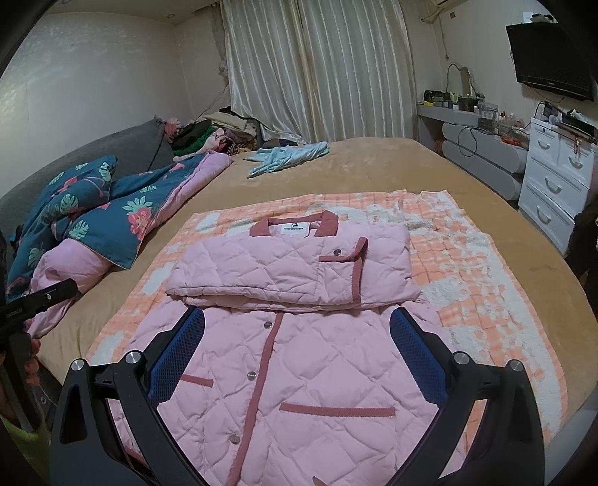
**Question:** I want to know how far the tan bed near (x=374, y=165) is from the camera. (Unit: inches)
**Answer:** around 40.3 inches

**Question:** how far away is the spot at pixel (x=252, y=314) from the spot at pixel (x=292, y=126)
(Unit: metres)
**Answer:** around 2.664 metres

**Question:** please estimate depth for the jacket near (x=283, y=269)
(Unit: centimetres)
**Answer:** around 40.8 centimetres

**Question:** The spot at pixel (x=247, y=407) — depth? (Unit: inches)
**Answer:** around 9.5 inches

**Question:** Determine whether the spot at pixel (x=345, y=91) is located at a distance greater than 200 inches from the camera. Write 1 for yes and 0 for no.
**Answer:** 0

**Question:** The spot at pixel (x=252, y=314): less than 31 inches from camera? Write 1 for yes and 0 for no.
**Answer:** 1

